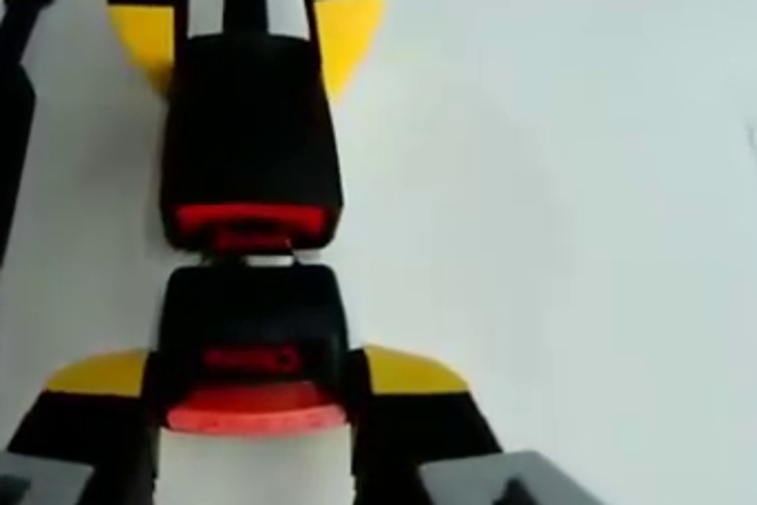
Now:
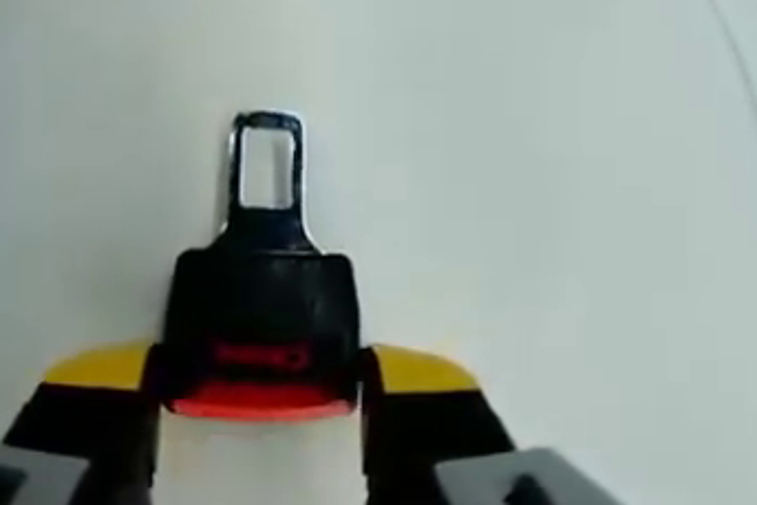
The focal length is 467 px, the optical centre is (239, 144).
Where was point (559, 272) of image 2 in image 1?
out of view
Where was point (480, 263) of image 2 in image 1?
out of view
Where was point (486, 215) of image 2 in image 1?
out of view
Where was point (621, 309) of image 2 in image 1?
out of view
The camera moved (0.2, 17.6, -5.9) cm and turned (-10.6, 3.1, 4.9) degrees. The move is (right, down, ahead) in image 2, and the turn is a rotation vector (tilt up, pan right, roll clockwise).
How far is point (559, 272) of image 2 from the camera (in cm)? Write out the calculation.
In image 1: out of view, so can't triangulate
Estimated depth ≈ 13.7 cm
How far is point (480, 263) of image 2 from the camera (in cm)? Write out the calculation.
In image 1: out of view, so can't triangulate
Estimated depth ≈ 13.8 cm
